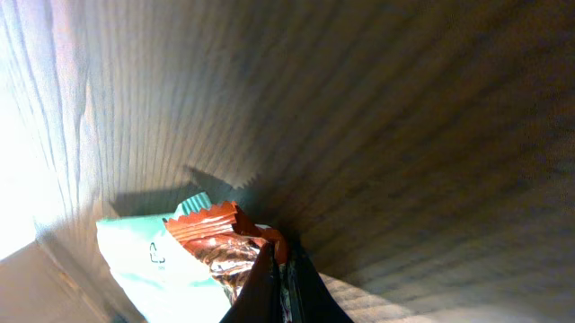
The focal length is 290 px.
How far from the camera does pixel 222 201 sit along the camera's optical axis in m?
0.101

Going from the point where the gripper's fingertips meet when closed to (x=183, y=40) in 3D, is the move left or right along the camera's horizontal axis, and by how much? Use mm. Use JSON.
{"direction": "left", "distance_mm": 25}

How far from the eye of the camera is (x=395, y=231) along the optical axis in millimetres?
66

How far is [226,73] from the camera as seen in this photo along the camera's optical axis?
0.231ft

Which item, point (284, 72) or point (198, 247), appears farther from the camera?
point (198, 247)

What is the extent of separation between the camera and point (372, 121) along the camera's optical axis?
0.056 meters

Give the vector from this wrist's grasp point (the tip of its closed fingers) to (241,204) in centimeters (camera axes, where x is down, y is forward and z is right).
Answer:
(-2.0, 0.2, -1.4)

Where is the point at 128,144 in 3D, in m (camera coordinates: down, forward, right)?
(-0.007, 0.125, -0.067)

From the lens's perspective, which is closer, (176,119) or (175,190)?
(176,119)

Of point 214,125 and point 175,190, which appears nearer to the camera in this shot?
point 214,125

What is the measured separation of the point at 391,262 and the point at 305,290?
0.076 feet

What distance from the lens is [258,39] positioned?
0.198ft

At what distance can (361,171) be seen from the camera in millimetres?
63

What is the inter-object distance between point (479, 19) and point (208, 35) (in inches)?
2.10

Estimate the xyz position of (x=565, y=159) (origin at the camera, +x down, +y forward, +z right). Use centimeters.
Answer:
(0.0, 4.2, 4.1)

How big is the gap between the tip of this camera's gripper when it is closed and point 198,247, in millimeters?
34

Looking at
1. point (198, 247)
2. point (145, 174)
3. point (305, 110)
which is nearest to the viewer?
point (305, 110)

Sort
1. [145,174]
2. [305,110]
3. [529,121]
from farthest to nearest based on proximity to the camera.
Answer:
[145,174] > [305,110] > [529,121]

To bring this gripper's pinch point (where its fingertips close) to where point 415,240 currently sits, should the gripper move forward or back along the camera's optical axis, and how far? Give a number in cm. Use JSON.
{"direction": "back", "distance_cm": 3.0}

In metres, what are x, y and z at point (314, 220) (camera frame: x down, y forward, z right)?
(0.016, 0.080, 0.008)

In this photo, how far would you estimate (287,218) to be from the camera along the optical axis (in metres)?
0.086

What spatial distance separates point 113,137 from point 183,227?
0.059 metres

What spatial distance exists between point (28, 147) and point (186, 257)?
23.1 centimetres

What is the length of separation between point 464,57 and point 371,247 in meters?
0.048

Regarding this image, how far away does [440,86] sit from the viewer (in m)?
0.046

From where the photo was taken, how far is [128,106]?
0.108 metres
